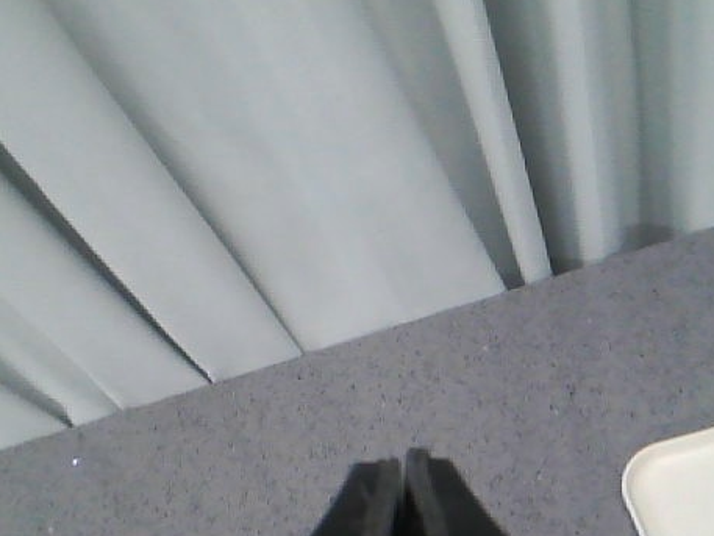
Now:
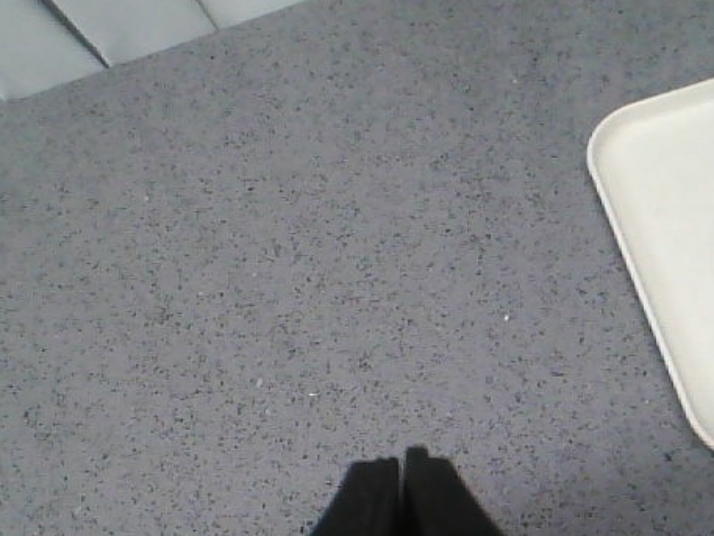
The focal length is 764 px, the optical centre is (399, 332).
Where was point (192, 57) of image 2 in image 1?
[283, 376]
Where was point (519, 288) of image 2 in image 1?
out of view
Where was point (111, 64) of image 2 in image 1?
[215, 381]
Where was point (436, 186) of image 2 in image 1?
[492, 505]
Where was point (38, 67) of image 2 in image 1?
[155, 385]
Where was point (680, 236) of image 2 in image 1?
out of view
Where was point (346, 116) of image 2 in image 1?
[412, 435]
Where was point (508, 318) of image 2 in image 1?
out of view
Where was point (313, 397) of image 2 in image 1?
out of view
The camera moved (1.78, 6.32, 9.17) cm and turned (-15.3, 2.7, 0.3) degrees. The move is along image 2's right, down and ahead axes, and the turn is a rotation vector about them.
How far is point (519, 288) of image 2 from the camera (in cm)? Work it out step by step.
Same point in image 1: out of view, so can't triangulate
Depth ≈ 42.1 cm
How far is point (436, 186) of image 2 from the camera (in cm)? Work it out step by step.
Same point in image 1: (492, 505)
Lens distortion: small
Without the rotation = (492, 505) rotated by (15.3, -2.7, -0.3) degrees = (454, 297)
Shift in y = 297 - 186 = 111 px
Pixels from centre = 297 - 332 = -35 px
Depth = (focal length · move down - pixels from centre · move ahead) / shift = (764 · 6.32 - (-35) · 9.17) / 111 = (4828.48 - (-320.95)) / 111 = 5149.43 / 111 = 46.4 cm
